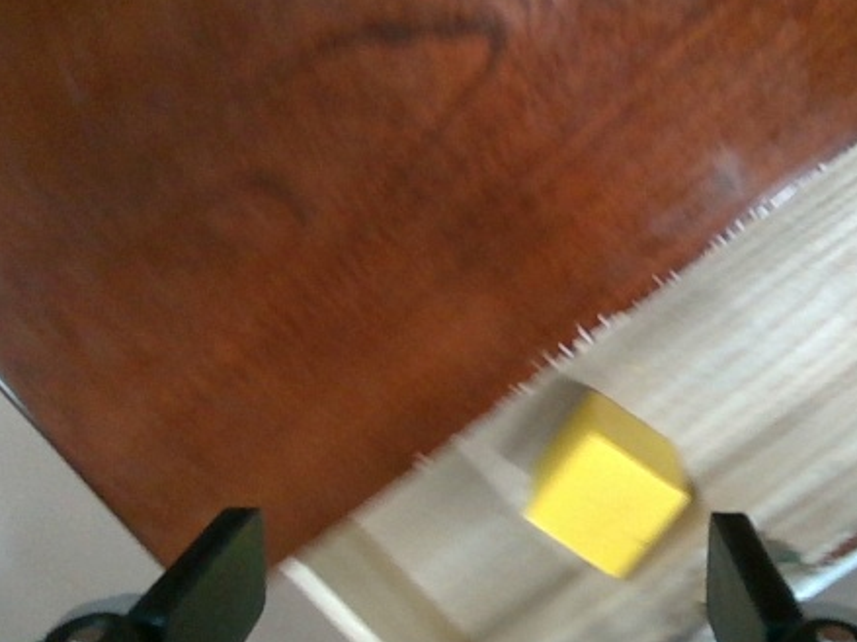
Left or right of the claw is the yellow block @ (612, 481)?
right

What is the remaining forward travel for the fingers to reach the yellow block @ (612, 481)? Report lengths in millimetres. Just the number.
140

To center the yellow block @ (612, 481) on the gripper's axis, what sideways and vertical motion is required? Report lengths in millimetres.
right: 42; down: 37

